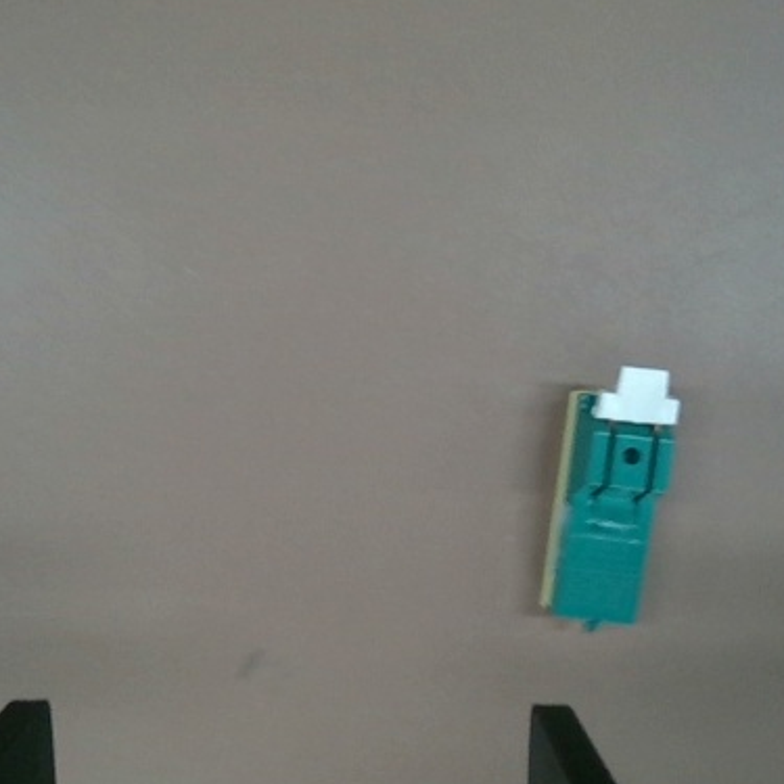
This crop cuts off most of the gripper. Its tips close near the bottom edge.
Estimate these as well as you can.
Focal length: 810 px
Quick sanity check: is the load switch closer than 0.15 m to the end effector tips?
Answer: No.
